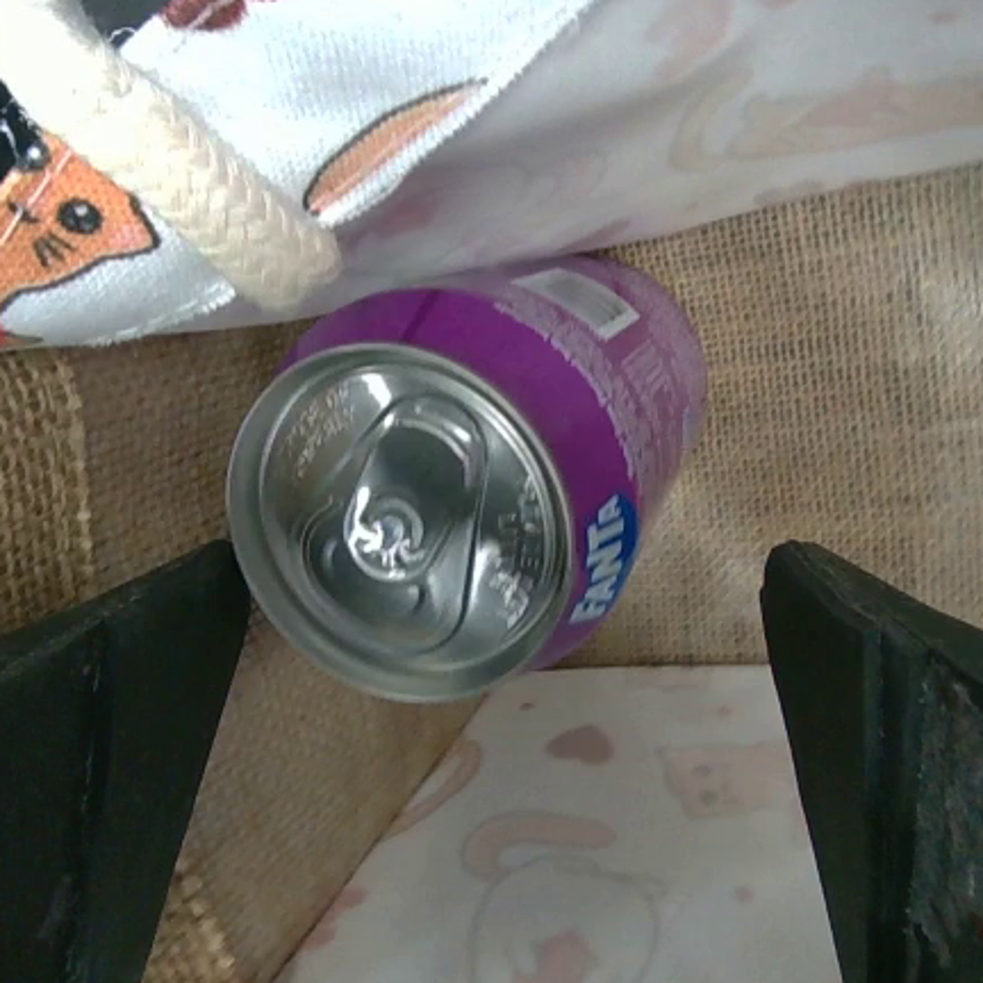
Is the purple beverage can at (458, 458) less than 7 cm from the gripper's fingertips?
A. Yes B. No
A.
